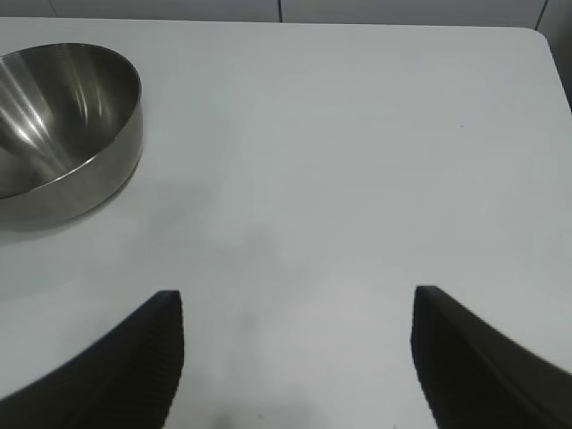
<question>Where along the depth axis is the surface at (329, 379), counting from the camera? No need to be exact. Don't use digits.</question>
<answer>two hundred seventy-seven millimetres</answer>
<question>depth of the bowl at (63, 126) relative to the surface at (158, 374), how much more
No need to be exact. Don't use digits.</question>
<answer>three hundred twenty-three millimetres</answer>
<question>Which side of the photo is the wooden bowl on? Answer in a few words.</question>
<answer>The left, but it's metal, not wooden.</answer>
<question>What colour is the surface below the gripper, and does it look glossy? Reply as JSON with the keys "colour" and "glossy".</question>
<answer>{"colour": "white", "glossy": true}</answer>
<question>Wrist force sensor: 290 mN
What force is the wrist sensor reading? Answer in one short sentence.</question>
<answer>The wrist force sensor reads 290 mN.</answer>
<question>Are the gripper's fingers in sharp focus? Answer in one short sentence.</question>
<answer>No, the fingers look blurry.</answer>
